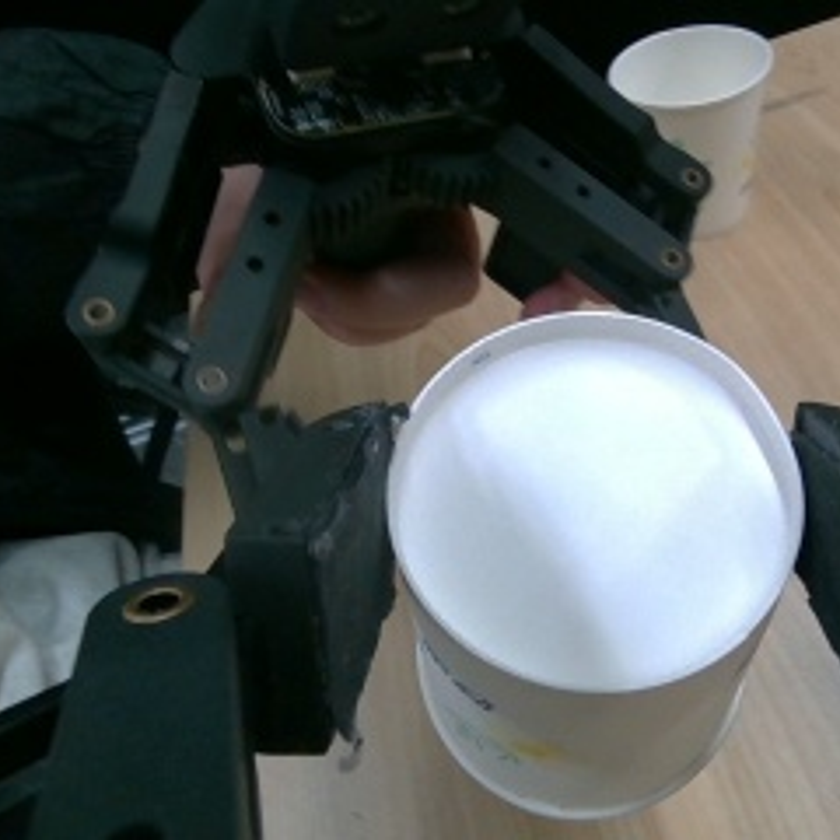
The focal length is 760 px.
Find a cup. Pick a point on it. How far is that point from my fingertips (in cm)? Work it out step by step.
Where the fingertips would meet: pixel (590, 463), depth ≈ 11.2 cm
Cup: pixel (596, 502), depth ≈ 9.2 cm
Forward = object depth - fingertip depth = 9.2 - 11.2 = -2.0 cm
Right of the fingertips ≈ -0.1 cm
Down from the fingertips ≈ 0.4 cm
Straight-line distance = sqrt(forward^2 + right^2 + down^2) = sqrt((-2.0)^2 + (-0.1)^2 + 0.4^2) = 2.0 cm
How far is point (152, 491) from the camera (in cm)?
37.8
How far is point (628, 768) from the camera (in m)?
0.100
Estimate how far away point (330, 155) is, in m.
0.150
